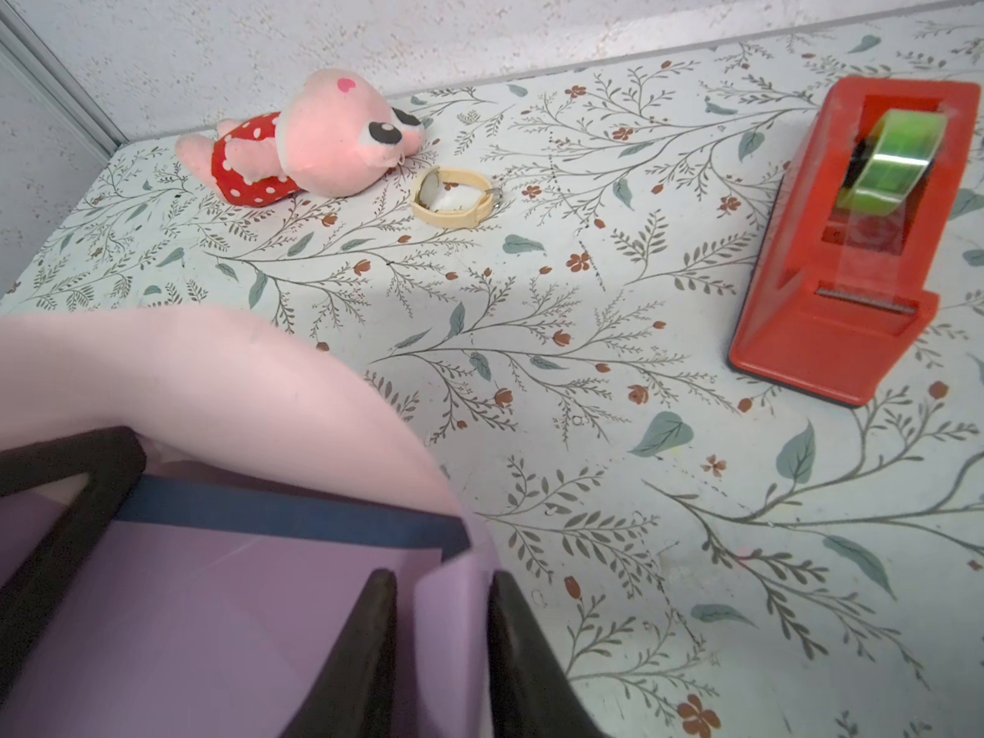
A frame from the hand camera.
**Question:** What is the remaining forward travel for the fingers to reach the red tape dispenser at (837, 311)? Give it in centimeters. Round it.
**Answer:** 10 centimeters

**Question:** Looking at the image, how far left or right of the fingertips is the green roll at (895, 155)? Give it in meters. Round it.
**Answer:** right by 0.21 meters

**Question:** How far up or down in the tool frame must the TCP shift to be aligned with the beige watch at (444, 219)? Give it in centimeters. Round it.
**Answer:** up by 3 centimeters

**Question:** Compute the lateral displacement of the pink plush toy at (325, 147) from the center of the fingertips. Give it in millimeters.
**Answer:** left by 90 millimeters

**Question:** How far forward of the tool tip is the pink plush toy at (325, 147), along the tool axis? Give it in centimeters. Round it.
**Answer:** 30 centimeters

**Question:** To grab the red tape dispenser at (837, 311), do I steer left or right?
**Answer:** right

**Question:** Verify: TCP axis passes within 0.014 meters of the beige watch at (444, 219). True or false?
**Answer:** false

